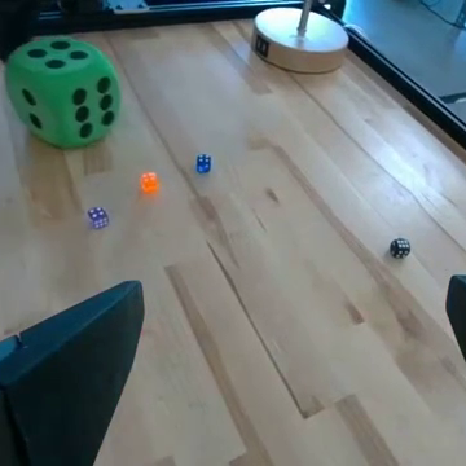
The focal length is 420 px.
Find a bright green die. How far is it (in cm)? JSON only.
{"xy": [62, 83], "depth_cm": 36.9}
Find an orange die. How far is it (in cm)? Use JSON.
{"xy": [148, 181], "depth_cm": 39.6}
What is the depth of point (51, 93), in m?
0.372
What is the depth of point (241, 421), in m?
0.281
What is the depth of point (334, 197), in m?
0.437
